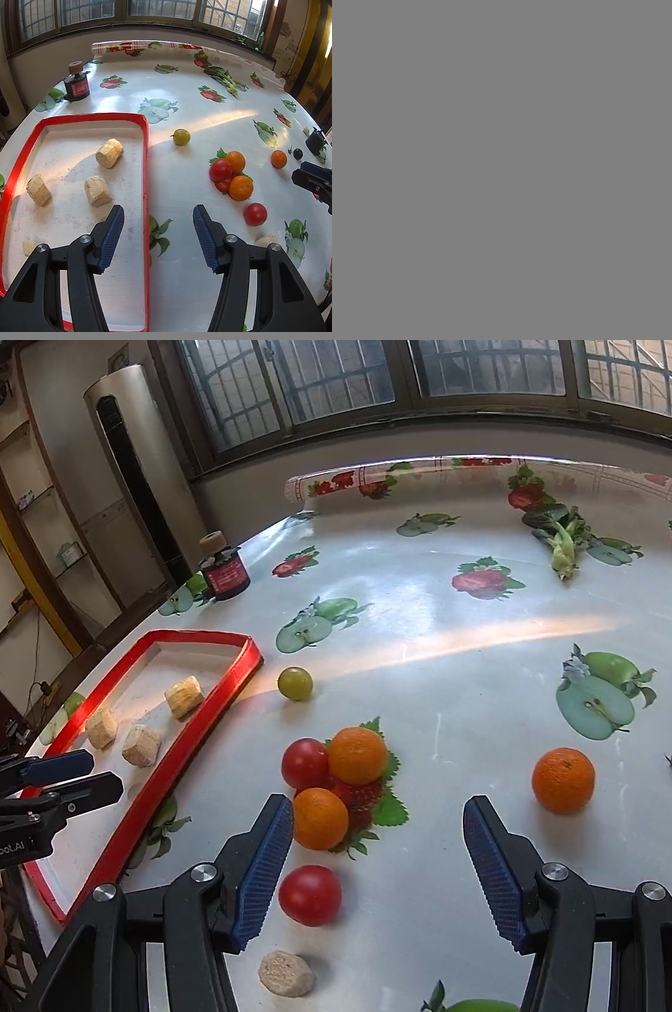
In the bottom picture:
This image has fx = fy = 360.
| the glossy fruit-print plastic cloth seen at (484, 669) depth value | 25.3 centimeters |
| pixel (188, 471) depth beyond pixel (224, 778) | 155.0 centimeters |
| closer one (pixel (365, 510), pixel (411, 786)) | pixel (411, 786) |
| pixel (632, 474) depth estimate | 32.9 centimeters |
